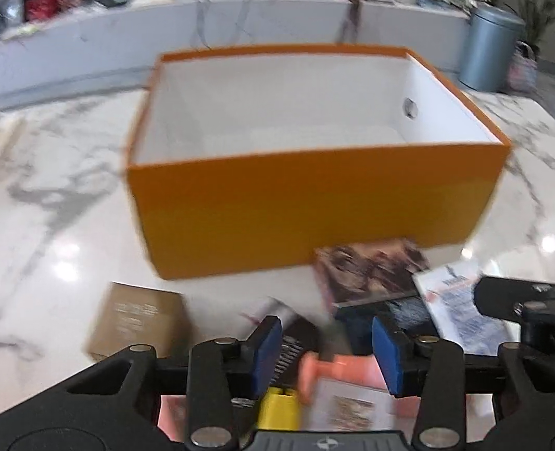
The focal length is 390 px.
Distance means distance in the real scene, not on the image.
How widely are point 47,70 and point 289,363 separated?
6.339 feet

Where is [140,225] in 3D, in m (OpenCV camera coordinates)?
(-0.094, 0.000, 0.256)

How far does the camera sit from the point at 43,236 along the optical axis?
0.349 m

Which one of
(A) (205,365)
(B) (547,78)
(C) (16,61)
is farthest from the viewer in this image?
(B) (547,78)

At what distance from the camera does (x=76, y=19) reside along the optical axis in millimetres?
1427

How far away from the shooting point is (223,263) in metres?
0.300

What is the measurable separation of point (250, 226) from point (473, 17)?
173.7cm

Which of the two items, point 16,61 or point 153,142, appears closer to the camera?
point 153,142

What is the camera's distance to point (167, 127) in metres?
0.388

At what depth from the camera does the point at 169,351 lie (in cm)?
23.0

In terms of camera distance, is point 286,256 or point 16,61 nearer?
point 286,256

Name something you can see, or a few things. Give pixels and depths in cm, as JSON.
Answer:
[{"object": "picture box", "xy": [369, 269], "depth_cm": 29.2}, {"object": "pink bottle", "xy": [340, 371], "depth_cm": 22.4}, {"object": "brown carton", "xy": [137, 324], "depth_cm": 23.5}]

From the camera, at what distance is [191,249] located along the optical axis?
0.922ft

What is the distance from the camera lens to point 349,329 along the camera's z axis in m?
0.260

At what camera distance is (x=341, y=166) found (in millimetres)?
254

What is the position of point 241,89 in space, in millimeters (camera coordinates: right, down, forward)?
(-42, -151, 418)

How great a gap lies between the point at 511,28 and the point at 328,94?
1449 millimetres

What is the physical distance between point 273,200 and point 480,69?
5.544 ft
